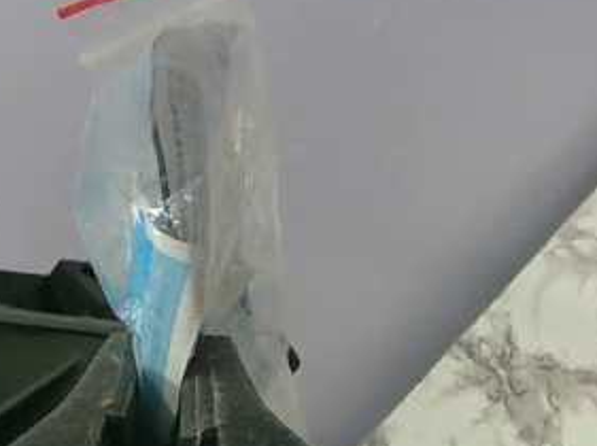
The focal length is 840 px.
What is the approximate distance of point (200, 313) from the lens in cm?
12.5

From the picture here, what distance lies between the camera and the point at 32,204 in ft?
2.163

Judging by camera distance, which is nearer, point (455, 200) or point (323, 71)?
point (323, 71)

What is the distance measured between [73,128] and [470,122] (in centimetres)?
34.8

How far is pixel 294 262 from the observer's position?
75.2 cm

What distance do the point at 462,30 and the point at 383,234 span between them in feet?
0.619

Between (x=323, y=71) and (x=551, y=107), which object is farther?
(x=551, y=107)

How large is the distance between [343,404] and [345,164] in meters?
0.235

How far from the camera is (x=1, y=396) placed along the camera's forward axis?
0.245m

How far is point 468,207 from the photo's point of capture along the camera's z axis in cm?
78.9

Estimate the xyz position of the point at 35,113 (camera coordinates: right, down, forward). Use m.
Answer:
(-0.207, -0.086, 0.640)

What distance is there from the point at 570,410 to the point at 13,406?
1.658 ft

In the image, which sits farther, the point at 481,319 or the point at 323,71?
the point at 481,319

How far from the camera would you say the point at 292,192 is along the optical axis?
28.82 inches

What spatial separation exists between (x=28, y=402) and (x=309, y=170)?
20.13 inches

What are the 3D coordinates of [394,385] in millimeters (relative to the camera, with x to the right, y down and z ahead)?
(91, 157, 820)

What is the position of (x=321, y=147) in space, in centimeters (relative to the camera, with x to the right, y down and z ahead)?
(1.8, -6.5, 72.9)

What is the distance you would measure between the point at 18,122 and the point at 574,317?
472mm

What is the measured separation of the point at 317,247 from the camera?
0.755 metres

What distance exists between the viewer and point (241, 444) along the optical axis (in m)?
0.091

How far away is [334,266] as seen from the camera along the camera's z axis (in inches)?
30.13
